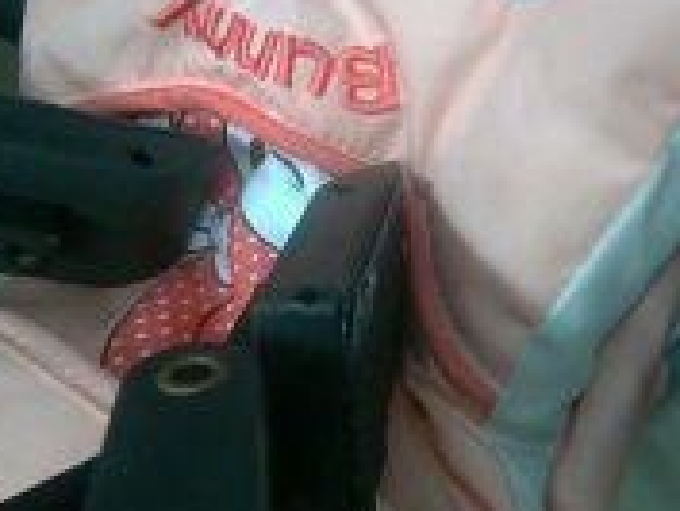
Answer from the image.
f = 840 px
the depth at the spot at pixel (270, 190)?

Roughly 4.1 inches.

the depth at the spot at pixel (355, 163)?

Roughly 3.9 inches.

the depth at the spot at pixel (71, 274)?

Roughly 3.9 inches.

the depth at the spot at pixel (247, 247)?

Roughly 4.2 inches.

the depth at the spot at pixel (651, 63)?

Roughly 3.2 inches.

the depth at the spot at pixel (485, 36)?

Roughly 3.6 inches.

